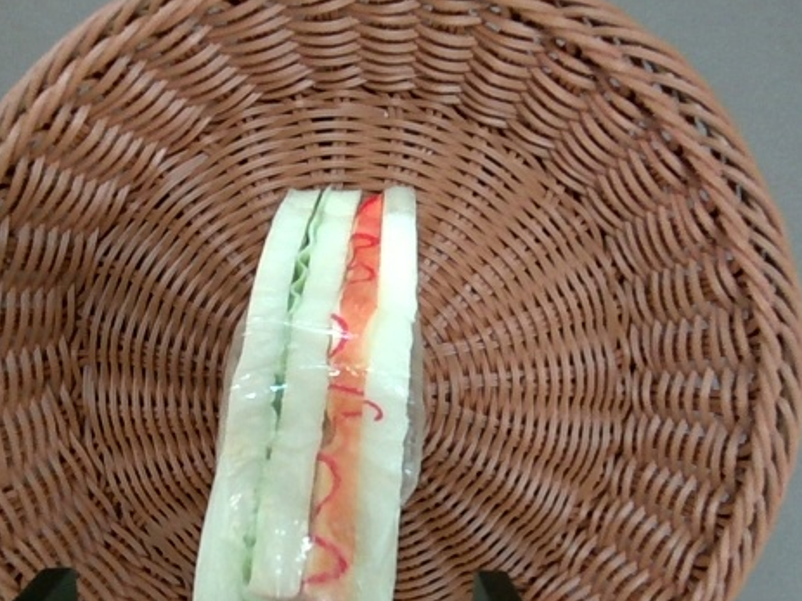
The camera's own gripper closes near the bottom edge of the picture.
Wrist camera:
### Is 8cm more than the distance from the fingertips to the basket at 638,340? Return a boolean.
False

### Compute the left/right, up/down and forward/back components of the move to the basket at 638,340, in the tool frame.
13.0cm right, then 4.6cm up, then 10.0cm forward

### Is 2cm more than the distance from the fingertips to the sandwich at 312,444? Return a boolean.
False

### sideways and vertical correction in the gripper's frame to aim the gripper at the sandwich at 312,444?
0.8cm right, then 3.0cm up

